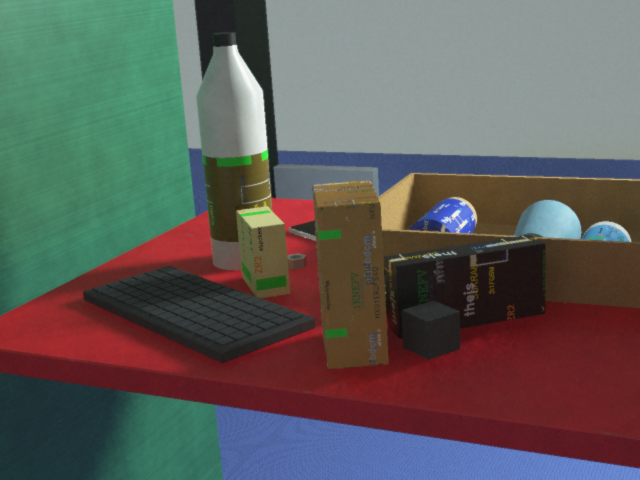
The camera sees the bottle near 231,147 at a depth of 1.29 m.
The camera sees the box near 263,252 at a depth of 1.20 m.
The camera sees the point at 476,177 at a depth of 1.45 m.
